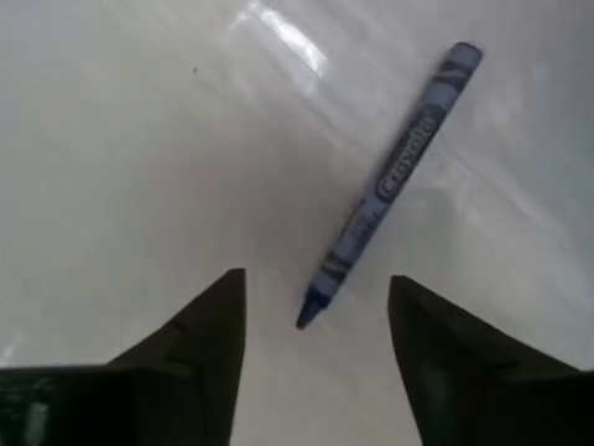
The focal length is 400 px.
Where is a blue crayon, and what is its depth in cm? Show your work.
Position in the image: (464, 57)
Edges: (299, 328), (471, 45)
Size in pixels = √((471 - 299)² + (328 - 45)²) = 331 px
True size ≈ 8.9 cm
Depth = focal length · true size / size in pixels = 400 · 8.9 / 331 = 10.8 cm
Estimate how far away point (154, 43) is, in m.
0.105
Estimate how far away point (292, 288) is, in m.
0.116
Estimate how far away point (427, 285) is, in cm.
11.5
